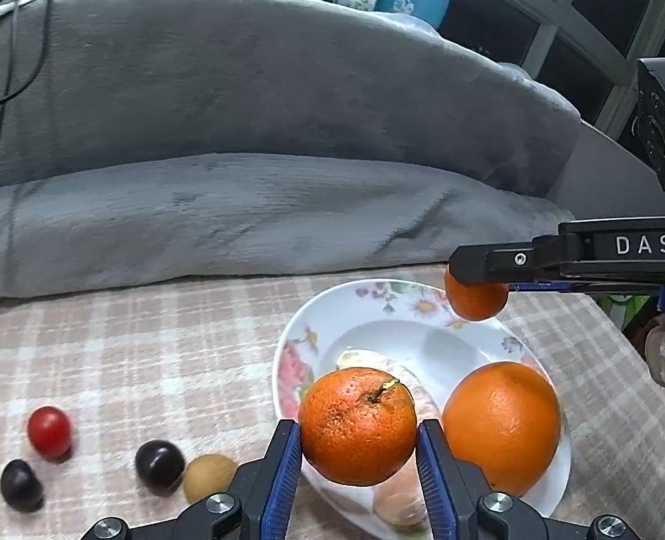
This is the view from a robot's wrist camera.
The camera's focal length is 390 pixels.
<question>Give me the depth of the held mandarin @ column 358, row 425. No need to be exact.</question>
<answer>About 10 centimeters.</answer>
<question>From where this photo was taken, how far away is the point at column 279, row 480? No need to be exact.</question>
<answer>About 8 centimeters.</answer>
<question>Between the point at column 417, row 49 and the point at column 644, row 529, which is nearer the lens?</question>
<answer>The point at column 644, row 529.</answer>
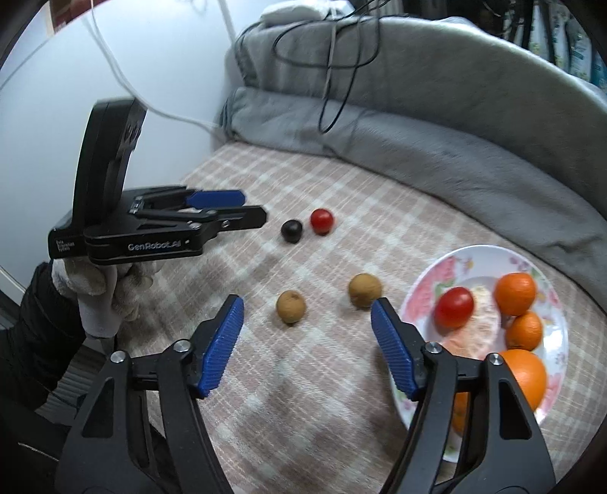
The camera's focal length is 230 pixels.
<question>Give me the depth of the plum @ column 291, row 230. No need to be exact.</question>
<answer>About 24 centimeters.</answer>
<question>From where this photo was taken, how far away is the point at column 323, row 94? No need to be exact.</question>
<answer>About 32 centimeters.</answer>
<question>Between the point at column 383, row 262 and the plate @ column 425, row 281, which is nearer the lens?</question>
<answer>The plate @ column 425, row 281.</answer>
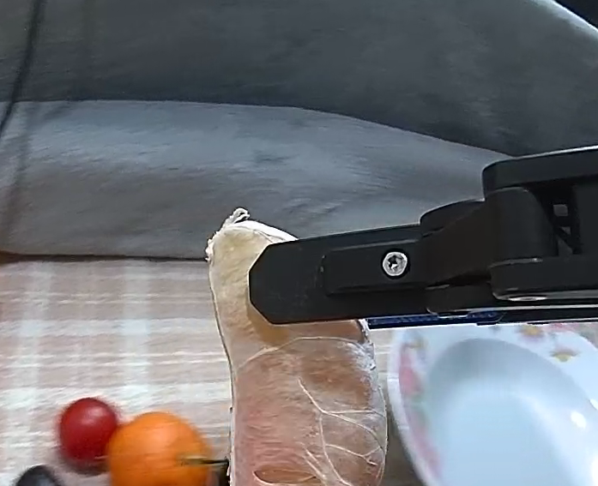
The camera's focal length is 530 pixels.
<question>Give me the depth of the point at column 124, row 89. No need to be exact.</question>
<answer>About 27 centimeters.</answer>
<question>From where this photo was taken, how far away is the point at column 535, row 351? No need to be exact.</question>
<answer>About 28 centimeters.</answer>
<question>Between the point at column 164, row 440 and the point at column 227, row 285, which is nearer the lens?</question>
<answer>The point at column 227, row 285.</answer>
